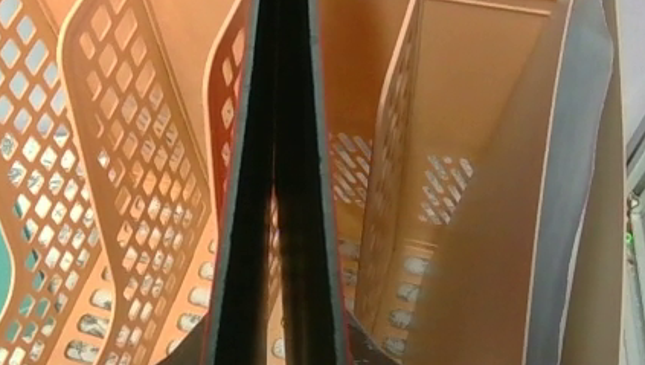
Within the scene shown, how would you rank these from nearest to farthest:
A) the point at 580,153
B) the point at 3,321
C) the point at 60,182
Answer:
the point at 580,153
the point at 3,321
the point at 60,182

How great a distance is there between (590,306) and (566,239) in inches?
0.85

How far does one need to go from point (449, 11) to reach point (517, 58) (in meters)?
0.045

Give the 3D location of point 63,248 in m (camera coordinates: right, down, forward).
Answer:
(-0.199, 0.050, 0.493)

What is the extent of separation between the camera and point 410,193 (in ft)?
1.593

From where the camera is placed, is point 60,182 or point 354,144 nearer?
point 354,144

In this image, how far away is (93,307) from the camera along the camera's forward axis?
52.9cm

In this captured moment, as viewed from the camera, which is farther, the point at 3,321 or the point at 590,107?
the point at 3,321

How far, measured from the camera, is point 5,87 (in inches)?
15.79

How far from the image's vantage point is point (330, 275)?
0.095m

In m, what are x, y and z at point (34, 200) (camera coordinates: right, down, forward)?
(-0.200, 0.013, 0.445)

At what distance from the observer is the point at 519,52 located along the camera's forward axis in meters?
0.354

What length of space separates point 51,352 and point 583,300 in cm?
43.5

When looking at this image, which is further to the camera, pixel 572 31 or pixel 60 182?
pixel 60 182

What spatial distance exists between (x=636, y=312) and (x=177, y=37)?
1.406 ft

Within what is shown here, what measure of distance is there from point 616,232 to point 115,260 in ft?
0.986

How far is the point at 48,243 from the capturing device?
0.476 metres

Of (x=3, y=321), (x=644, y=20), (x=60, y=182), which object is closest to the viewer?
(x=3, y=321)

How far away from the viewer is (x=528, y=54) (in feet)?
1.160

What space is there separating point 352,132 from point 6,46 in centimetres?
23.4

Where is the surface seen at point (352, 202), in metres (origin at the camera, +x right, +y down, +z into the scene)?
(0.022, 0.015, 0.488)

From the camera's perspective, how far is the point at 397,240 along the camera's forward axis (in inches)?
20.54

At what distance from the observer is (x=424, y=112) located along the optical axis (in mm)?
413
